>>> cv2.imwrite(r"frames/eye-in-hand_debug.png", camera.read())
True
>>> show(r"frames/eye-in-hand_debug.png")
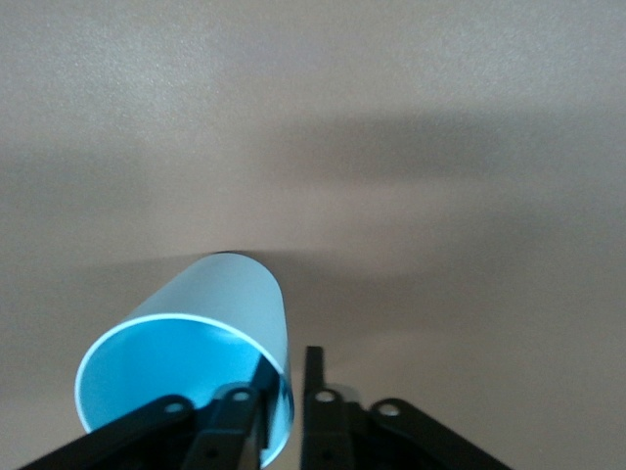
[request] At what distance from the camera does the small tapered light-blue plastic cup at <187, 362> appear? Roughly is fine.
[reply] roughly 19 centimetres
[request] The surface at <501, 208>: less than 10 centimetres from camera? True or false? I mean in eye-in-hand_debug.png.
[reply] false
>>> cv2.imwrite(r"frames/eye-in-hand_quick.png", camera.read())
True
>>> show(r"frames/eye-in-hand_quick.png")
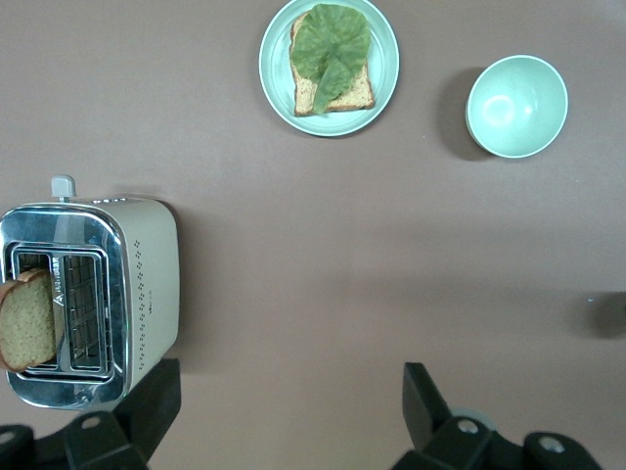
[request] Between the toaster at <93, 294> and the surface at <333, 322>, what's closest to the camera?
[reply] the toaster at <93, 294>
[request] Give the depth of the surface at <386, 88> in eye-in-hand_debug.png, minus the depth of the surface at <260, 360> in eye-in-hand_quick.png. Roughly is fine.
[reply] -45 centimetres
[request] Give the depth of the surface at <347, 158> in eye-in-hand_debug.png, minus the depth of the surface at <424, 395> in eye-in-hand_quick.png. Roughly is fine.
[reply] 6 centimetres
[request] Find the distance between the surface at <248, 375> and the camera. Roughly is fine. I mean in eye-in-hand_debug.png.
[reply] roughly 20 centimetres
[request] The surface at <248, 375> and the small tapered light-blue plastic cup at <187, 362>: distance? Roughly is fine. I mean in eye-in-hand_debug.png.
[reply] roughly 3 centimetres
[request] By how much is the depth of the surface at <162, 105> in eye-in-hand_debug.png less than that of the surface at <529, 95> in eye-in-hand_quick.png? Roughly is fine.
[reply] 37 centimetres
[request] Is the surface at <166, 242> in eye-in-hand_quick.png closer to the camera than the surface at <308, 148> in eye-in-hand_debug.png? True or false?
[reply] false
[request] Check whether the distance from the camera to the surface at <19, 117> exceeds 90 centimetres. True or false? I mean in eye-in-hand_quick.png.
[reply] false
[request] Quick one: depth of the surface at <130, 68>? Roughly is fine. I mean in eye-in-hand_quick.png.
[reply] roughly 56 centimetres
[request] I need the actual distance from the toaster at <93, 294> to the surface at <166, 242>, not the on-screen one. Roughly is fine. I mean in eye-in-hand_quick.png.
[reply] roughly 12 centimetres
